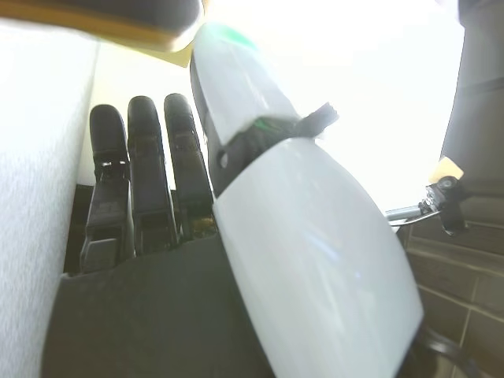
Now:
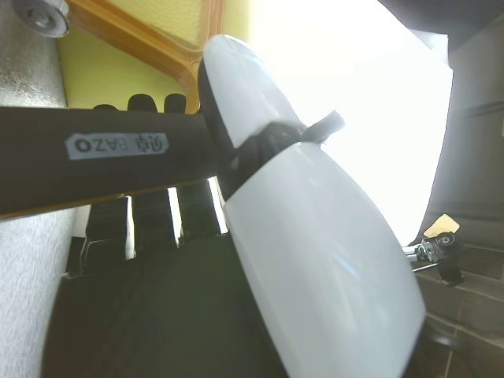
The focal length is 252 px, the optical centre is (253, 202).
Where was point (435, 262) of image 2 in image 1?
[437, 209]
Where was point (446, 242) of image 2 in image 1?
[447, 185]
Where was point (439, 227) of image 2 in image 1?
[441, 172]
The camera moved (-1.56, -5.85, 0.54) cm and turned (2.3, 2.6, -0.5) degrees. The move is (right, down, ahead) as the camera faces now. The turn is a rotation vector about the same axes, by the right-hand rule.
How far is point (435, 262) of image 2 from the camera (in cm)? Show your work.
Same point in image 1: (437, 209)
Lens distortion: too large to triangulate
Depth by eye ≈ 34.2 cm
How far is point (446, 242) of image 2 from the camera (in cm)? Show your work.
Same point in image 1: (447, 185)
Lens distortion: too large to triangulate
Depth by eye ≈ 32.8 cm
